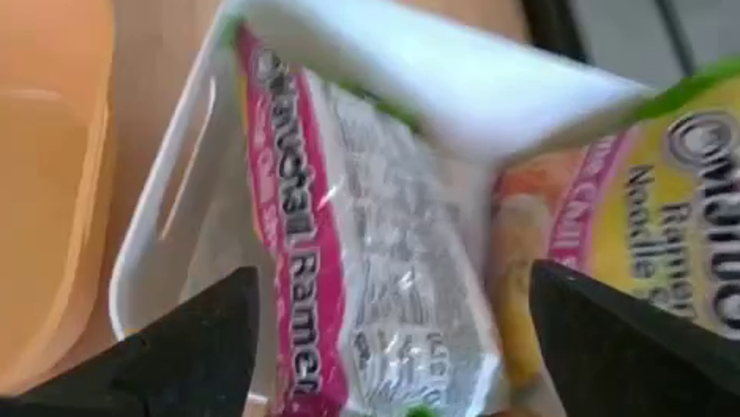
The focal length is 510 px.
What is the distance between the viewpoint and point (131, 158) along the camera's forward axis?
22.0 centimetres

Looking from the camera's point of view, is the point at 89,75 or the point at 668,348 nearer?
the point at 668,348

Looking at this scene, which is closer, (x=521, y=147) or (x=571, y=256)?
(x=571, y=256)

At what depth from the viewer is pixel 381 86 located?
22.0 centimetres

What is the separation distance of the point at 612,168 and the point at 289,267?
0.12 metres

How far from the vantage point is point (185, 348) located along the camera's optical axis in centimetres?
6.9

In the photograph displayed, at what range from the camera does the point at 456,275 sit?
189 millimetres

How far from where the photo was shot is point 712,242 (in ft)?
0.53

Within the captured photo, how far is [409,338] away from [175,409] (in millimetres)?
101

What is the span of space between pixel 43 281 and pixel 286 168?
11.2 cm

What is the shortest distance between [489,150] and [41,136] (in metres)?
0.20

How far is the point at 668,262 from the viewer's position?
0.540 ft

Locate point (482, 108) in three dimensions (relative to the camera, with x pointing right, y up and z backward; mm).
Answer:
(47, 43, -224)

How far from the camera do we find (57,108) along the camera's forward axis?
0.21m

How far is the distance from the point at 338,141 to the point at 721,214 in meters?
0.12

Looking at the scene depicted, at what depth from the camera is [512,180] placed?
229 mm

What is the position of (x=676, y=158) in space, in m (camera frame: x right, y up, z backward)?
(0.101, 0.016, -0.176)

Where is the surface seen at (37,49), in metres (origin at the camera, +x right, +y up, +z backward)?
(-0.129, 0.061, -0.190)

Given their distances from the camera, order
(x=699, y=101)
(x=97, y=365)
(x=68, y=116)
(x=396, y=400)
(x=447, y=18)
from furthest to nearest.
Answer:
(x=447, y=18) > (x=68, y=116) > (x=699, y=101) > (x=396, y=400) > (x=97, y=365)

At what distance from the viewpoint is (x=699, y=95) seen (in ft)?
0.60

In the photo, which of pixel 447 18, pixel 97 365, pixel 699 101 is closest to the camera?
pixel 97 365

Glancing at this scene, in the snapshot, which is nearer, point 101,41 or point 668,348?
point 668,348

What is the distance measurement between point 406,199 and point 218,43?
0.08m
